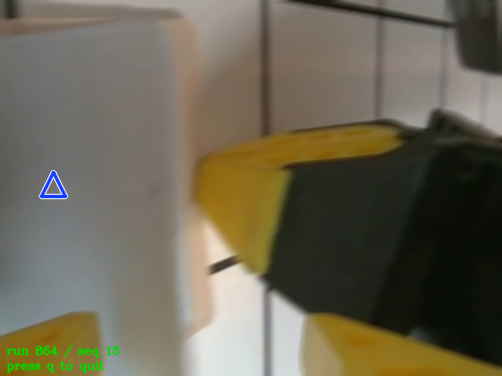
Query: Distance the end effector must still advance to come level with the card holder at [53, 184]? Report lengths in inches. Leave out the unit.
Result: 1.3
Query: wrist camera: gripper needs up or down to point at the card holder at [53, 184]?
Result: up
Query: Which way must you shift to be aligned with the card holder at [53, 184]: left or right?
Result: left
